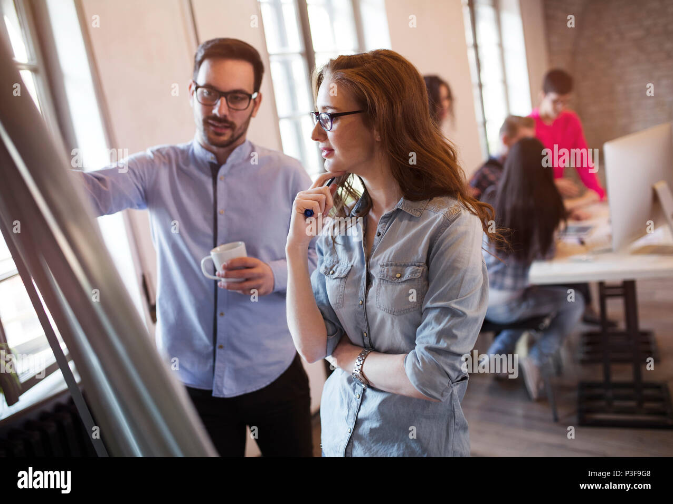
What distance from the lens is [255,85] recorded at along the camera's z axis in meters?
1.12

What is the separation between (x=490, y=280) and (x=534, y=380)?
62 cm

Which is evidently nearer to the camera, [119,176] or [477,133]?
[119,176]

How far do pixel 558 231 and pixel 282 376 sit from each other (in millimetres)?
1655

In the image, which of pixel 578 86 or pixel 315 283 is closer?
pixel 315 283

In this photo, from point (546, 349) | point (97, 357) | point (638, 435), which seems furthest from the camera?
point (546, 349)

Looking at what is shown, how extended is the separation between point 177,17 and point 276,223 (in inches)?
25.0

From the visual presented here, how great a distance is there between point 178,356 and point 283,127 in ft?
2.39

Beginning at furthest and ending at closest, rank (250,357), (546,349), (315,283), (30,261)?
(546,349) → (250,357) → (315,283) → (30,261)

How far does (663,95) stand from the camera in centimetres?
262

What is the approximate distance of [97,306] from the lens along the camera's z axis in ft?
1.75

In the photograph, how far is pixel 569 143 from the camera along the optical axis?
2958 millimetres

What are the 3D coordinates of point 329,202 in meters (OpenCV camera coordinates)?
(-0.01, -0.09, 0.88)

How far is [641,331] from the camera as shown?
291cm

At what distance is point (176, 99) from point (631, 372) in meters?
2.48

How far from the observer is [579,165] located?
318cm

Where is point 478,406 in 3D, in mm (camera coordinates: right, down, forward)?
(689, 750, 2425)

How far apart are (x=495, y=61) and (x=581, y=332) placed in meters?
2.13

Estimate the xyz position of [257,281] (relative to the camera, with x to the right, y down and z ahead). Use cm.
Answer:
(-17, 6, 106)

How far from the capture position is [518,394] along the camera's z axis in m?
2.52

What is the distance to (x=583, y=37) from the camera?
2.40m

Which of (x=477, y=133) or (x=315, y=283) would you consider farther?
(x=477, y=133)

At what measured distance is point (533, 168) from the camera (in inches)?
81.7
